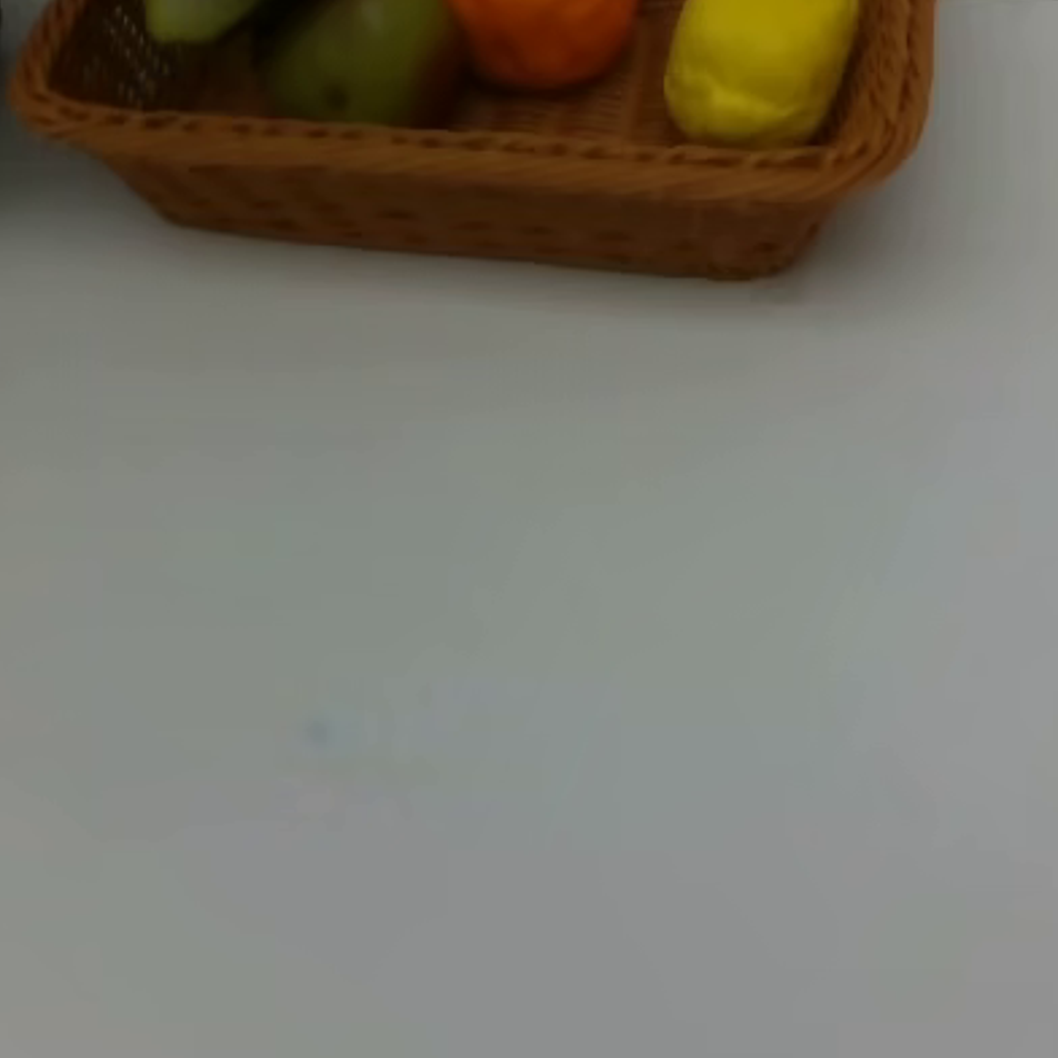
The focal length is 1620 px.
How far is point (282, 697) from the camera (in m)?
0.452
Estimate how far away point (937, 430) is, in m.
0.496
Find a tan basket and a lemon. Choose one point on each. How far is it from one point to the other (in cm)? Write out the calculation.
Tan basket: at (584, 179), depth ~ 48.7 cm
Lemon: at (762, 44), depth ~ 52.6 cm
Offset across the image ~ 7.8 cm
Depth offset = 52.6 - 48.7 = 3.9 cm
Total distance = sqrt(offset across the image**2 + depth offset**2) = sqrt(7.8**2 + 3.9**2) = 8.7 cm
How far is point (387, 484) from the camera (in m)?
0.502
